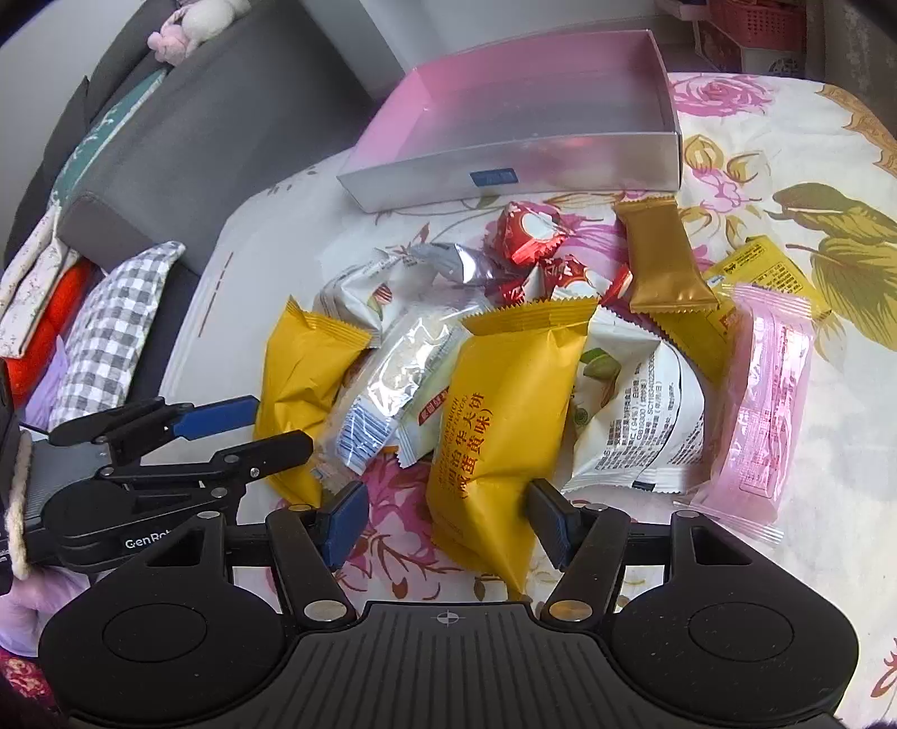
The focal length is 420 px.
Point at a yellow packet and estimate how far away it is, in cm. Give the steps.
Location: (515, 370)
Edge pixels: (442, 416), (559, 446)
Span in pixels = √((559 − 442)² + (446 − 416)²) = 121 px
True span ≈ 4.5 cm
Depth = focal length × true span ÷ span in pixels = 420 × 4.5 ÷ 121 = 15.6 cm
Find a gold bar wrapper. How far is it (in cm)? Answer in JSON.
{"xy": [667, 282], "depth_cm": 17.1}
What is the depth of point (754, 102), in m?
0.217
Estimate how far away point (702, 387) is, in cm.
17.2
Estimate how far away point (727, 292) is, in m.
0.160
